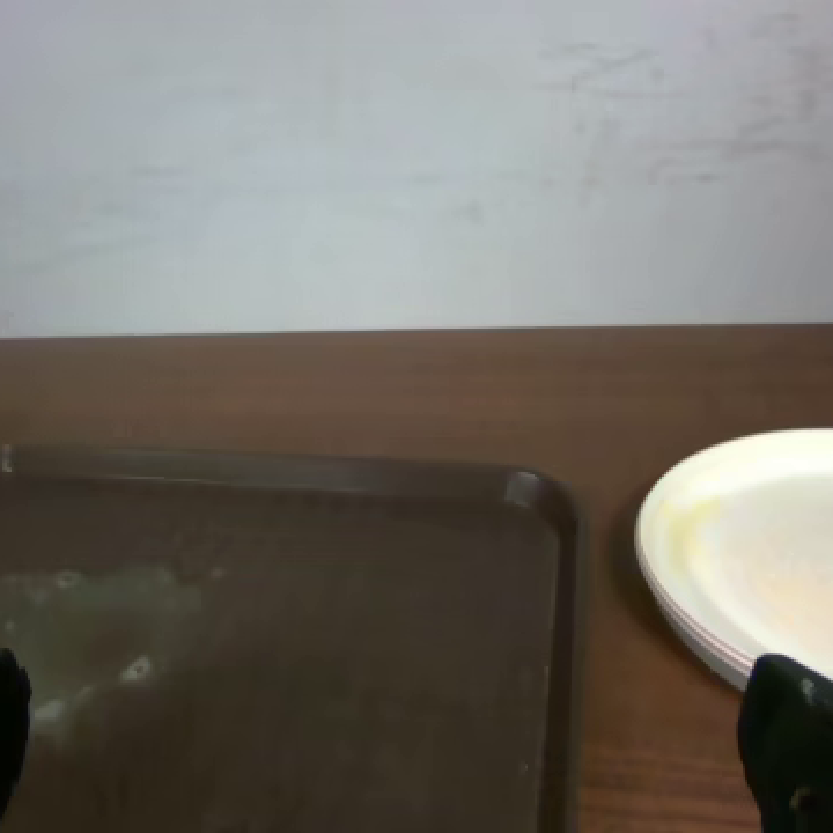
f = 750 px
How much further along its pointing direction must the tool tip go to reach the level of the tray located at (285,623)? Approximately 8.0 inches.
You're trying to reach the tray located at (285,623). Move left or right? Left.
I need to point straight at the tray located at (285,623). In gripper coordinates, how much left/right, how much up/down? 1.8 inches to the left / 6.3 inches down.
